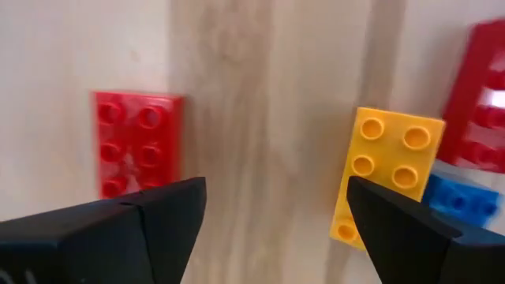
<question>Suppose the yellow block seen at <385, 175> and a cup placed at the exact middle of the image trade positions. Which way does the cup travel, left or right?</question>
<answer>right</answer>
<question>Suppose a robot drags the red block seen at <136, 142> a little to the right. Relative to the image, is that toward the centre or away from the centre?</question>
<answer>toward the centre</answer>
<question>Which direction would be a mistaken instruction for sliding from the red block seen at <136, 142> over to the yellow block seen at <385, 175> in this image, right or left?</question>
<answer>left</answer>
